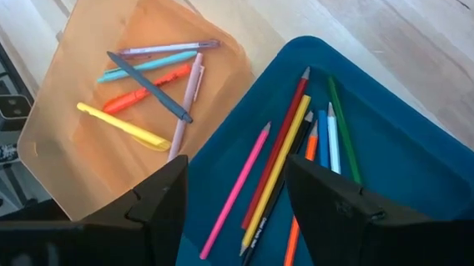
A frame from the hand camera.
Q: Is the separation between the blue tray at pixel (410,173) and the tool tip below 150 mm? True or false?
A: False.
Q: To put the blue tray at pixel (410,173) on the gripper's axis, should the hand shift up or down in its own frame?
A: down
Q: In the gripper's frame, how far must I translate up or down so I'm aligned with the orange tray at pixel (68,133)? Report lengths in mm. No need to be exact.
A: down by 98
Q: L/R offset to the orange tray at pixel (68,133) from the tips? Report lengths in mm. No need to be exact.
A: left by 211
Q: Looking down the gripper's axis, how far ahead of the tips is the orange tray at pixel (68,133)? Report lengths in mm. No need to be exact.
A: 252
